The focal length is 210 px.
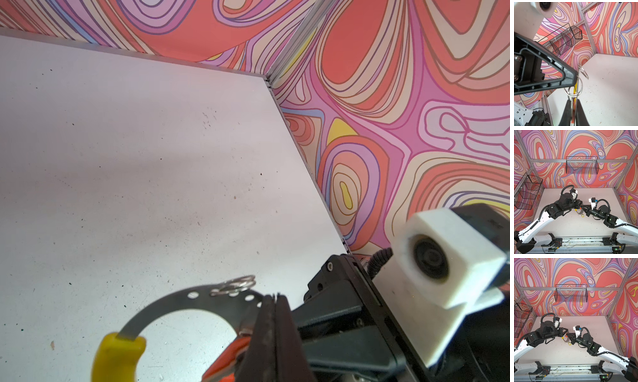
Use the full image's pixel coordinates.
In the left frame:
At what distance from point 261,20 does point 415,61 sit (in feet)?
1.44

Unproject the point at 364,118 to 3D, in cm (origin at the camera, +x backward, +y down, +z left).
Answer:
(-62.0, -20.7, -33.6)

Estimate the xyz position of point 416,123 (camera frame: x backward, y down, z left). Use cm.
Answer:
(-52.1, -16.7, -42.5)

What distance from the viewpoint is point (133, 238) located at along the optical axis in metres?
0.40

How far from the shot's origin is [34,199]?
0.35m

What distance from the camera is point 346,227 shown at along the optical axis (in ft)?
2.45

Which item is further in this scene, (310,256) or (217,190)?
(310,256)

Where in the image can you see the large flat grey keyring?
(177, 300)

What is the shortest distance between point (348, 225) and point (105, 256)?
68.5 cm

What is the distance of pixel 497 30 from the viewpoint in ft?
1.27

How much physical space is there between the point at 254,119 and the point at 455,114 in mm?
525

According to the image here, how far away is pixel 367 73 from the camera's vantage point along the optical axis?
1.931 ft

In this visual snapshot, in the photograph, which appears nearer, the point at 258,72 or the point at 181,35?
the point at 181,35

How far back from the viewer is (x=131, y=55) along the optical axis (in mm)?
551

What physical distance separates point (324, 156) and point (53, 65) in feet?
2.35

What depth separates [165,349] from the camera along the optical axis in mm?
361

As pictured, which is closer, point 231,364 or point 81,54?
point 231,364

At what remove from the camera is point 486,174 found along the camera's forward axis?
441 mm

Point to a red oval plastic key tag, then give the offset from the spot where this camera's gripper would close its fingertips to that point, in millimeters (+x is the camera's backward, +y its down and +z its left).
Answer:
[230,352], offset (-14, 25, 19)
